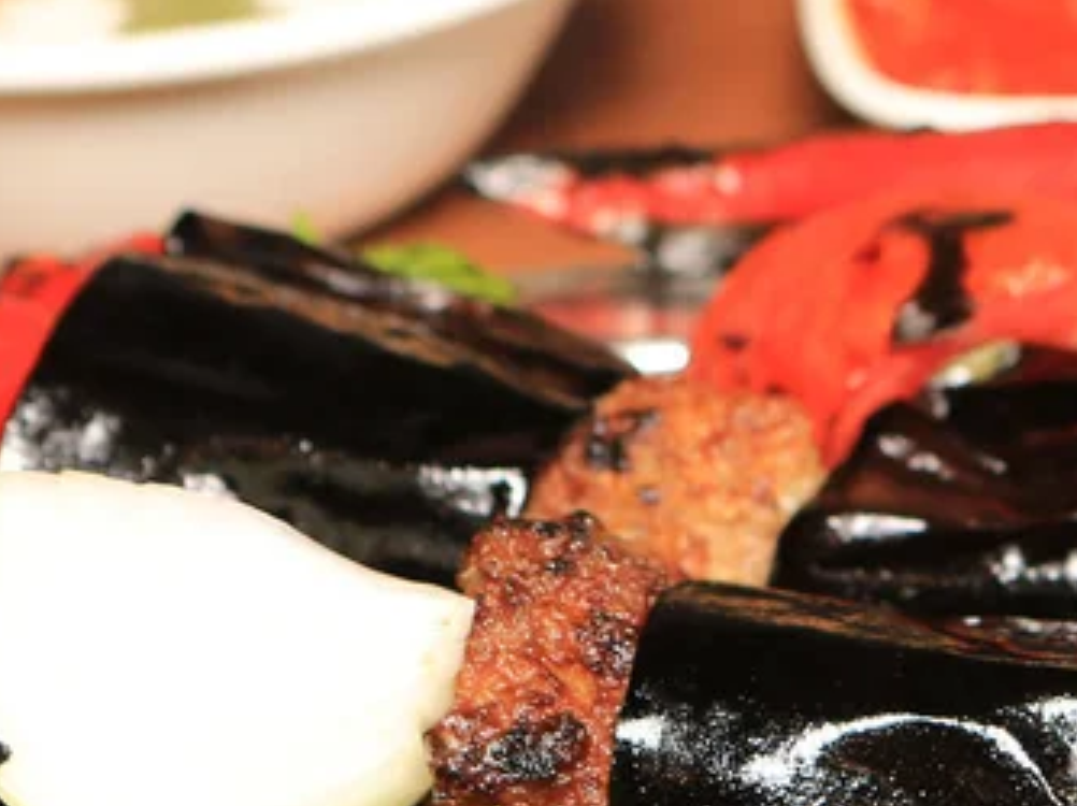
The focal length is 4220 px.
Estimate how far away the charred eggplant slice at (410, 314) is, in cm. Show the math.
Edges: (187, 215), (622, 381)
True size ≈ 5.6 cm
Size in pixels = √((622 - 187)² + (381 - 215)²) = 466 px
Depth = focal length · true size / size in pixels = 4220 · 5.6 / 466 = 50.7 cm
